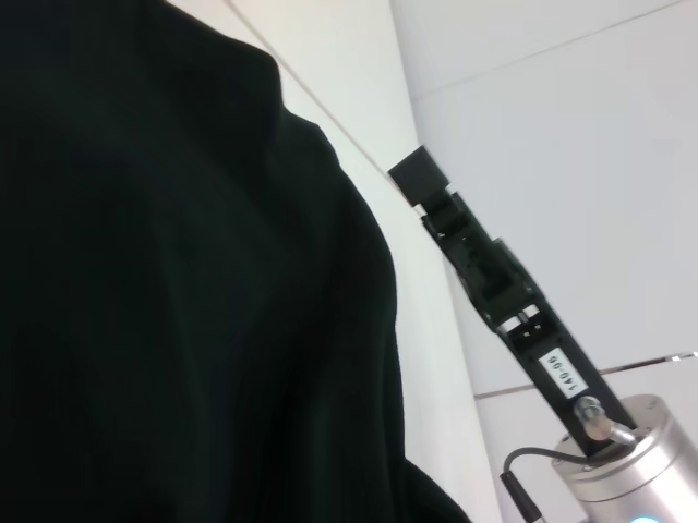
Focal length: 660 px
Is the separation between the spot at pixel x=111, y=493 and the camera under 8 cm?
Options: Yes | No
No
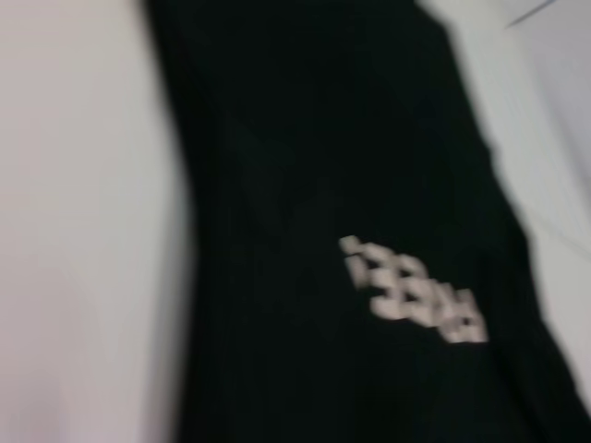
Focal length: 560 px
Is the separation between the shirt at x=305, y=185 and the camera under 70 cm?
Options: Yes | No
Yes
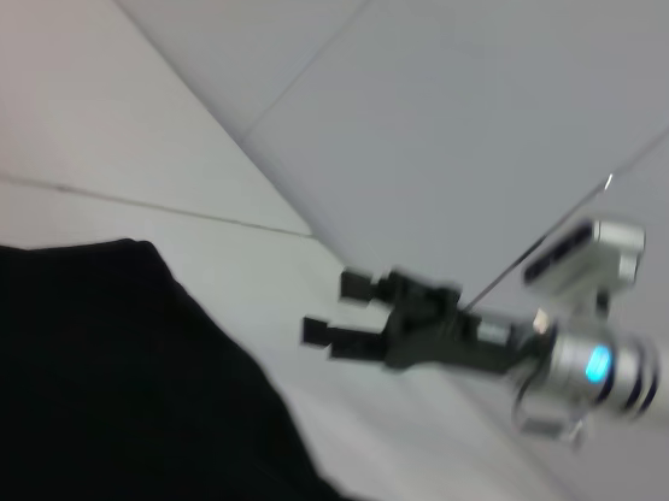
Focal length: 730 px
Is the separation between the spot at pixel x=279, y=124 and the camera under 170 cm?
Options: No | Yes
Yes
